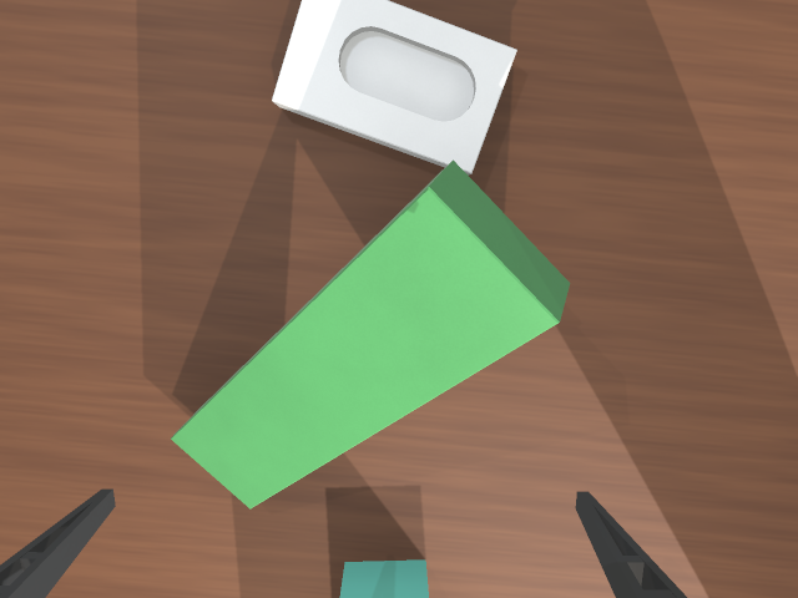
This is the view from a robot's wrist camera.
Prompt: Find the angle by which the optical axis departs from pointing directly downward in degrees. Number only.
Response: 10

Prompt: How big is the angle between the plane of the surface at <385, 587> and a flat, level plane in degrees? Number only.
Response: 90

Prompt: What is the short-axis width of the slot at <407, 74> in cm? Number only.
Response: 3

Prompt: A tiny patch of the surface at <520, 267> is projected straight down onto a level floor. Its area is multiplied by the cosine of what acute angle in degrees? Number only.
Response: 58

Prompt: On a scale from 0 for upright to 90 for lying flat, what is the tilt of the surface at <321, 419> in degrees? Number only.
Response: 58

